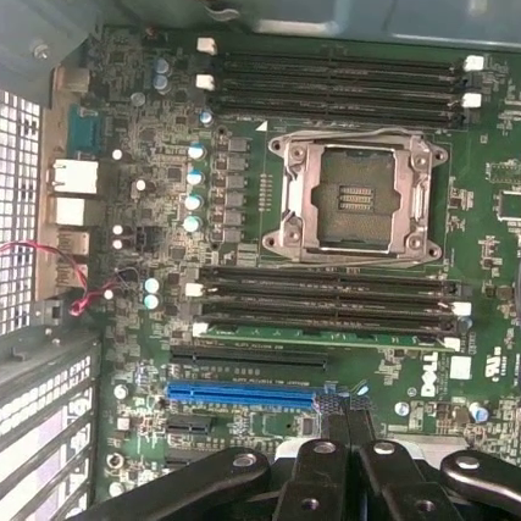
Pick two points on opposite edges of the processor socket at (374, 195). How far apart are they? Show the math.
Actual size ≈ 8.4 cm
Opposite edges: (281, 194), (428, 196)
Apparent size = √((428 - 281)² + (196 - 194)²) = 147 px
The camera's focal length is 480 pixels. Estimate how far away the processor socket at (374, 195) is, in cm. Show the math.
Distance from the camera = focal length · actual size / apparent size = 480 · 8.4 / 147 = 27.4 cm
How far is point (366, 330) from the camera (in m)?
0.279
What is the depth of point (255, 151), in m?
0.280
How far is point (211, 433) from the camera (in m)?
0.284
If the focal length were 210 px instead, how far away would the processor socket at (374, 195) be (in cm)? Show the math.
Distance from the camera = focal length · actual size / apparent size = 210 · 8.4 / 147 = 12.0 cm
